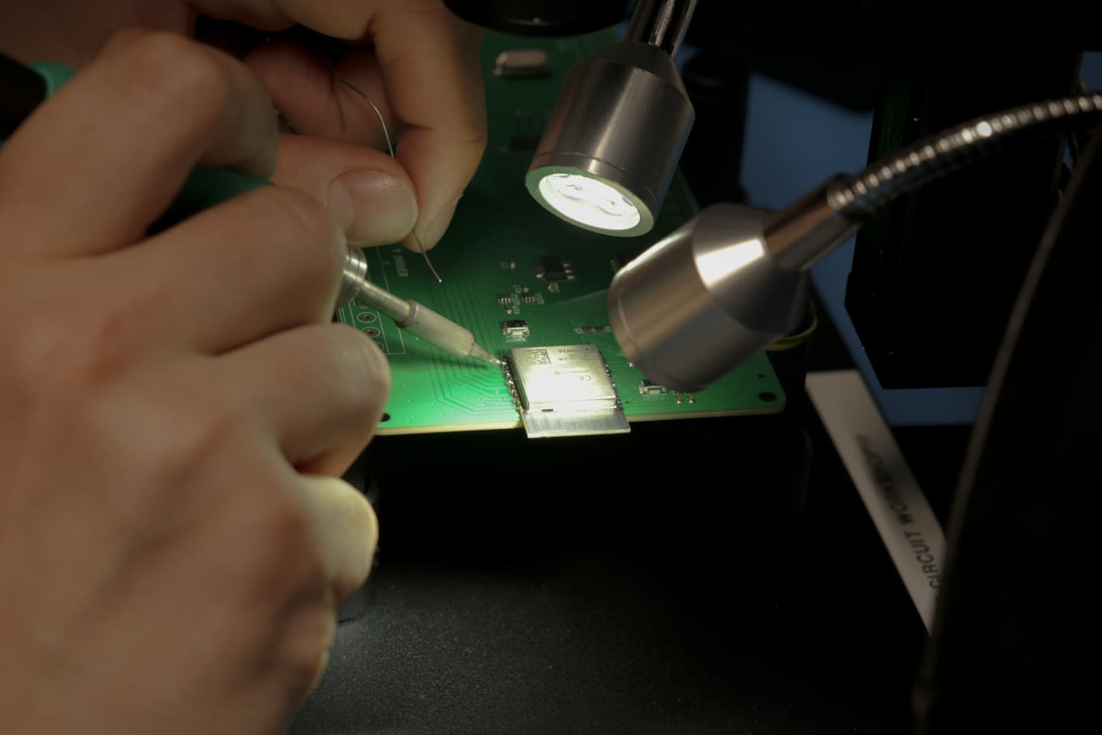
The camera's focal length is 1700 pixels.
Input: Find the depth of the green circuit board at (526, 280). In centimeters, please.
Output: Estimated at 35.6 centimeters.
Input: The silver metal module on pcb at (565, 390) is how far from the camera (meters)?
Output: About 0.325 meters from the camera.
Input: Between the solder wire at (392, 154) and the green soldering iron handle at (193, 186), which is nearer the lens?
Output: Going with the green soldering iron handle.
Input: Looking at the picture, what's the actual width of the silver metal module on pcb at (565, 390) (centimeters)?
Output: Roughly 2.0 centimeters.
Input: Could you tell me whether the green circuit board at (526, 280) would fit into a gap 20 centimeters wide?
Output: Yep.
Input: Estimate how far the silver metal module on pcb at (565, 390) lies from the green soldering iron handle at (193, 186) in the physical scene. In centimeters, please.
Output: roughly 8.9 centimeters
